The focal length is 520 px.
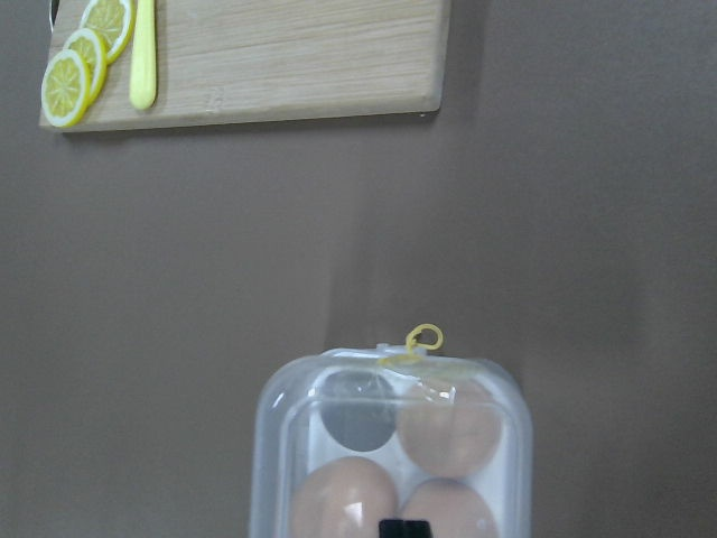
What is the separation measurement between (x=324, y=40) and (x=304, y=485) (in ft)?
0.760

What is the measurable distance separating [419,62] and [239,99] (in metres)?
0.117

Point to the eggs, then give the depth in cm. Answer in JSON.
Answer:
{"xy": [342, 491], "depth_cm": 21.9}

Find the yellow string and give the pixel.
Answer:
[425,337]

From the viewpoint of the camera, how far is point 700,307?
212mm

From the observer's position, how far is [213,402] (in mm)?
326

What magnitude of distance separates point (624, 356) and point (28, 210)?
0.456 m

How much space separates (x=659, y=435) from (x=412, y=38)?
0.708ft

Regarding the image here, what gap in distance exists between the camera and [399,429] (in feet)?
0.704

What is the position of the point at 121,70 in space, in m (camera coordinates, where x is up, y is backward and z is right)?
(0.140, -0.368, -0.170)

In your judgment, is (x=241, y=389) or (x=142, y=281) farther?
(x=142, y=281)

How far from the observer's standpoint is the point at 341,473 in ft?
0.737

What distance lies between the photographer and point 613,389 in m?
0.224

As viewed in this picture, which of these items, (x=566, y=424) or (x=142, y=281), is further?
(x=142, y=281)

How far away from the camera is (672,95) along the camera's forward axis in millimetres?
223

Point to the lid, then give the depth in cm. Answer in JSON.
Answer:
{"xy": [392, 404], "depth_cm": 22.6}

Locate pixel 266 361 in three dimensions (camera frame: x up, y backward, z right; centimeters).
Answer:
(-5.6, -31.0, -5.6)

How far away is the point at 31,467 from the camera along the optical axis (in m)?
0.405

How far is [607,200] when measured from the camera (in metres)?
0.232
